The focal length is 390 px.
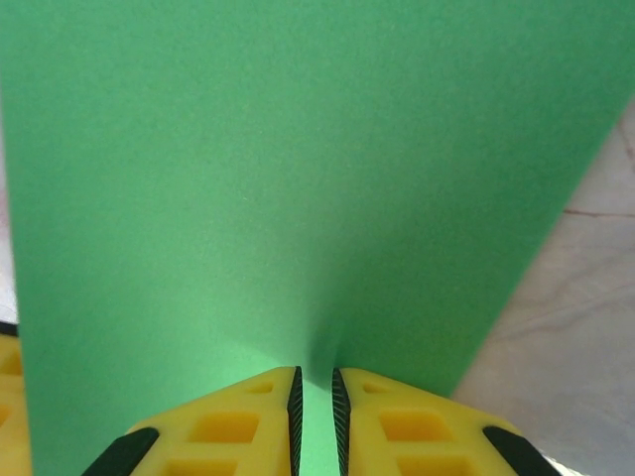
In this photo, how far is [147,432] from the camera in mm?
62

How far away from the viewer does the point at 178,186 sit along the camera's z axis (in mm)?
87

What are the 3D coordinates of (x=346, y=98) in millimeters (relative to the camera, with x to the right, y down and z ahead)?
(6, -23, 64)

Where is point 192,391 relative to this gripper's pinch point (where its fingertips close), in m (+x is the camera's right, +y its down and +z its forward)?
(-0.034, 0.006, 0.013)

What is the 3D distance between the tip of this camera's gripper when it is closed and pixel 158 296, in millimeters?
47

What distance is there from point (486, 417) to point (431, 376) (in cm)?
1.3

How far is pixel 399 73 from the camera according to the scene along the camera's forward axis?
59 millimetres

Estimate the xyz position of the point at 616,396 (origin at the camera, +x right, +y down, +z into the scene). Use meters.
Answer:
(0.049, 0.025, 0.062)

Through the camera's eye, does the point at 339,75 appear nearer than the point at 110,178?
Yes

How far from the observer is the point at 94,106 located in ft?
0.291

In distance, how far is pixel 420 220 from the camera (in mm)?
66

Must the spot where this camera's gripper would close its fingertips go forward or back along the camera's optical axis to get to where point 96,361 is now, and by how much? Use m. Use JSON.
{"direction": "forward", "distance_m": 0.021}

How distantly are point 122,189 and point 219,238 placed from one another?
2.8 centimetres

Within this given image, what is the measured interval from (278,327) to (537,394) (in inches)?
2.06

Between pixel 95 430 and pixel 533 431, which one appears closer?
pixel 533 431

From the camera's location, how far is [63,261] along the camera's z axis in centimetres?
10.7

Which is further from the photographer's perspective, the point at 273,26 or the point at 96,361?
the point at 96,361

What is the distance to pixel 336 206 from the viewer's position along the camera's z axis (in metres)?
0.072

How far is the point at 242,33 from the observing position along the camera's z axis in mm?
68

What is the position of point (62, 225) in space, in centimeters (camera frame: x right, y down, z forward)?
(-6.7, -0.4, 10.4)

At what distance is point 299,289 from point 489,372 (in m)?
0.040

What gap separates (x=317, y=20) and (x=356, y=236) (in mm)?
37

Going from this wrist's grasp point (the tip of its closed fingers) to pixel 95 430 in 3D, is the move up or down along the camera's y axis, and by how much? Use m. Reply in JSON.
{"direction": "down", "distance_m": 0.020}

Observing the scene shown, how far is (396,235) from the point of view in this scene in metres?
0.069
